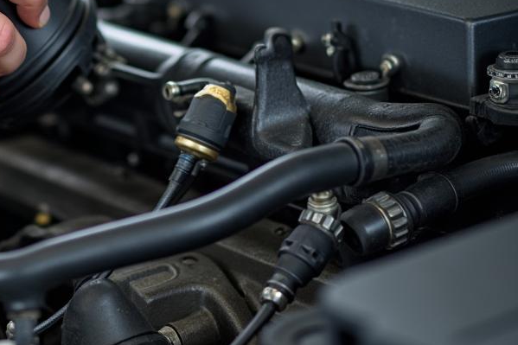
The estimated length of the hose clamp near column 393, row 217 is 3.6 cm.
distance from the coolant hose near column 151, row 226 to the hose clamp near column 393, row 217 is roughly 16.9 cm
